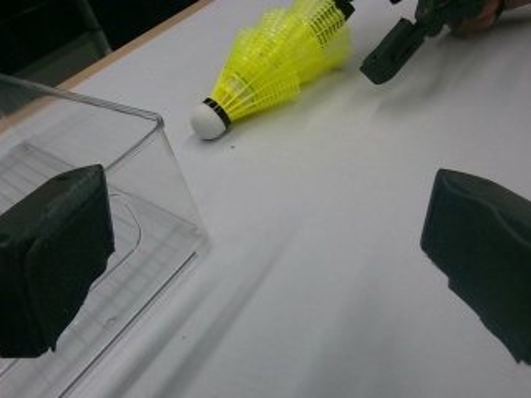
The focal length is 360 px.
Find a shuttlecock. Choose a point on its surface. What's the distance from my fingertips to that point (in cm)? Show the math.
Where the fingertips would meet: at (275, 219), depth ≈ 11.2 cm
Shuttlecock: at (294, 45), depth ≈ 26.7 cm
Ahead = object depth − fingertip depth = 26.7 − 11.2 = 15.5 cm
Right of the fingertips ≈ 3.0 cm
Down from the fingertips ≈ -12.1 cm
Straight-line distance = √(ahead² + right² + down²) = √(15.5² + 3.0² + (-12.1)²) = 19.9 cm
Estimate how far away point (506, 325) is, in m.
0.07
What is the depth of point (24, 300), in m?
0.07
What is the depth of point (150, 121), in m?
0.16
